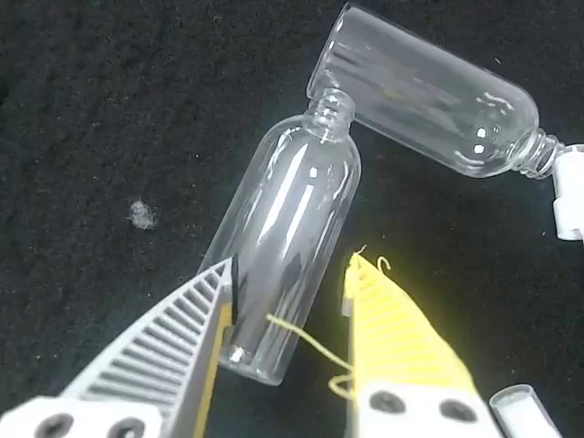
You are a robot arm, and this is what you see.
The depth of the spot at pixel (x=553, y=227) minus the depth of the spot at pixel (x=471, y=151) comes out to 3 cm.
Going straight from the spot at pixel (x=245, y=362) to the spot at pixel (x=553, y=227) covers 16 cm.
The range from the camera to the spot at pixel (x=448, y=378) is 9 cm.
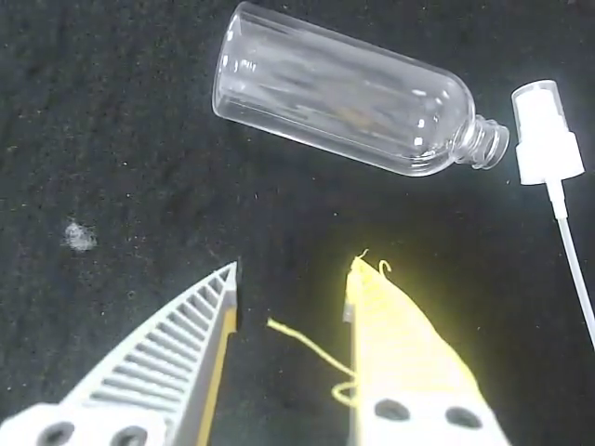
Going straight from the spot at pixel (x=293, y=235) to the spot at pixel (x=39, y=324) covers 10 cm.
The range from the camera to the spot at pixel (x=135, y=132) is 17 cm.
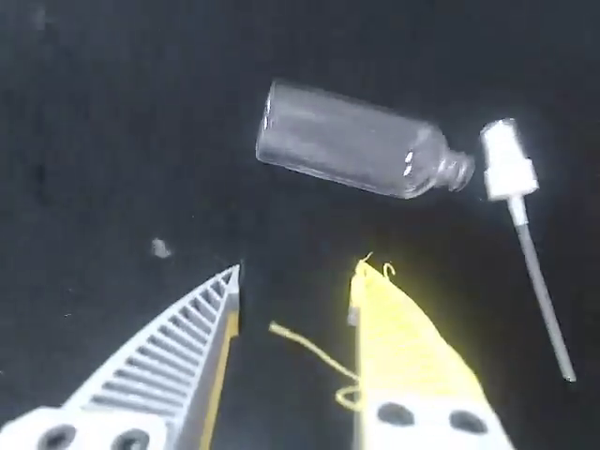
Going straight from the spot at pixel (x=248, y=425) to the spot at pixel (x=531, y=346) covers 16 cm.
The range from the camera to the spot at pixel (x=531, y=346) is 23 cm.
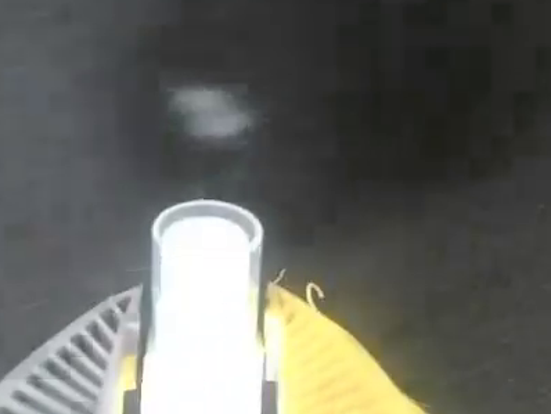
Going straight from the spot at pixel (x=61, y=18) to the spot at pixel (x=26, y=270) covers 5 cm.
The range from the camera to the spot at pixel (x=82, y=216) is 12 cm.
